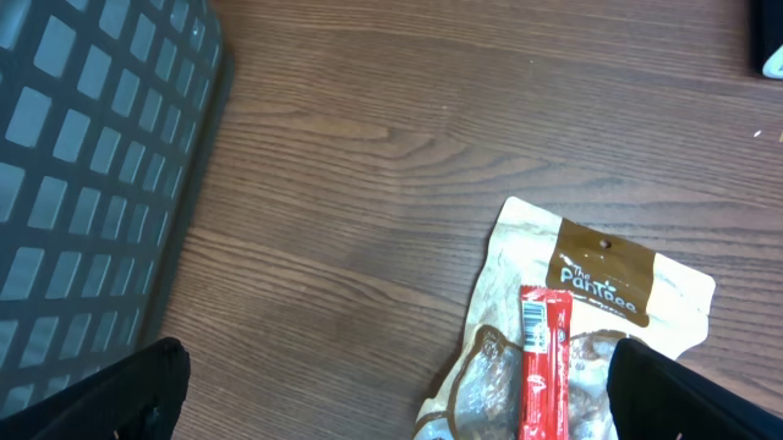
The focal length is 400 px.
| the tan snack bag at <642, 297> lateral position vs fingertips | 17.1 cm right |
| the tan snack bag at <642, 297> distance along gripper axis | 15.0 cm |
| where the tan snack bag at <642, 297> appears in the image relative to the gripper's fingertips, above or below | above |
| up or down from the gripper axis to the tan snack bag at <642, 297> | down |
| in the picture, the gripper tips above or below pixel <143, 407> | above |
